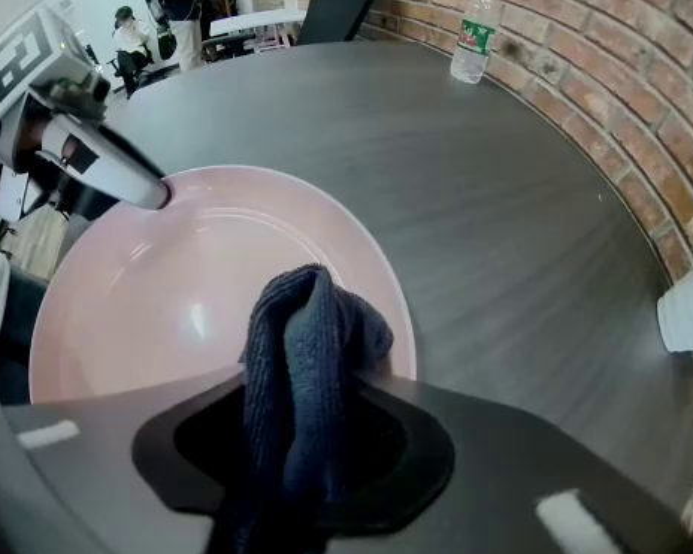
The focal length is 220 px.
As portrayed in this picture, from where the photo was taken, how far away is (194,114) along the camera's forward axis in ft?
0.771

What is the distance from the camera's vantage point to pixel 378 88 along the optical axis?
11.25 inches

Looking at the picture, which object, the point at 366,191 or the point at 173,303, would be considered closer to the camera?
the point at 173,303

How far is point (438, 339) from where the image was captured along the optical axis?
0.487ft

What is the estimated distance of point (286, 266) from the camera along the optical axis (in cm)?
14.7

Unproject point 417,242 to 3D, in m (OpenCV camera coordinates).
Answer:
(0.056, -0.026, 0.176)

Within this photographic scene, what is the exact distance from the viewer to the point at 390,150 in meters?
0.220

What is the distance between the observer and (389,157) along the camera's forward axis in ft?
0.701

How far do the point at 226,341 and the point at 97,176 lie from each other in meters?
0.145

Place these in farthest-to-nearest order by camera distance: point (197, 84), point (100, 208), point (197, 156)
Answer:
point (197, 84) → point (197, 156) → point (100, 208)

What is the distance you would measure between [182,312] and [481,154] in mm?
341

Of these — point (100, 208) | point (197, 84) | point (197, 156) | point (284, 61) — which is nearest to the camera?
point (100, 208)

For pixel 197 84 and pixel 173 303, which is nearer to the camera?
pixel 173 303

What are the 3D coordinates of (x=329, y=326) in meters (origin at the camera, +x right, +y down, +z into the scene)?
(-0.006, 0.018, 0.082)

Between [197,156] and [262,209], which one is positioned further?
[197,156]

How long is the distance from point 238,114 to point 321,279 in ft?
0.968

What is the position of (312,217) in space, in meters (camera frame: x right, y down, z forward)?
(-0.022, -0.040, 0.147)

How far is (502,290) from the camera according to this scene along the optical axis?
0.551 feet

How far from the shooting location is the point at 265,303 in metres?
0.081

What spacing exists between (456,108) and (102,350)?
500 millimetres

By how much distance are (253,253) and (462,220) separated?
0.575ft

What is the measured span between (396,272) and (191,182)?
0.565 ft

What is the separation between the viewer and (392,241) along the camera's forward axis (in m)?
0.174
